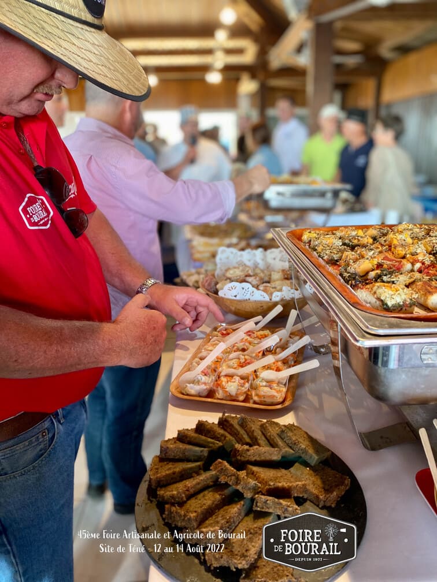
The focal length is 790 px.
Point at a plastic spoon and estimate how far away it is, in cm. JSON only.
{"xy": [288, 371], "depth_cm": 158.9}
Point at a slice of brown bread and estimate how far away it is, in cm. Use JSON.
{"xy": [198, 507], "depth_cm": 129.8}
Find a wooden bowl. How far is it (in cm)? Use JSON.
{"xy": [253, 306], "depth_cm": 191.5}
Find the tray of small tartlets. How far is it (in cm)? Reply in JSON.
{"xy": [244, 367], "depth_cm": 161.1}
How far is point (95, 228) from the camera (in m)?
1.76
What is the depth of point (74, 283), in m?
1.48
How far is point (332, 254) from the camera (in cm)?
165.1
